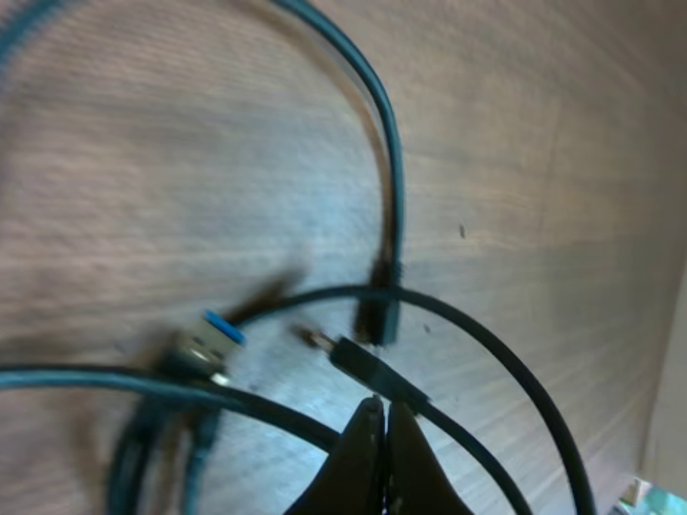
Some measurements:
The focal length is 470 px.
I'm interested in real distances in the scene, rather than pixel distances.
> The spot at pixel (540, 331) is how far from the spot at pixel (171, 138)?
around 29.3 centimeters
> Okay, the spot at pixel (567, 329) versus the spot at pixel (171, 138): which one's closer to the camera?
the spot at pixel (171, 138)
> What's the range from the camera to the spot at pixel (397, 369)?
around 23.5 centimeters
> How far apart, point to point, are the spot at pixel (464, 169) and the spot at pixel (567, 329)?
around 21.2 centimeters
> Tell me the distance from the viewpoint to the spot at pixel (464, 169).
around 24.0 centimeters
> Nearer to camera: the spot at pixel (369, 281), or the spot at pixel (540, 331)?
the spot at pixel (369, 281)
> camera to the spot at pixel (53, 331) distance pls
around 13.5 centimeters
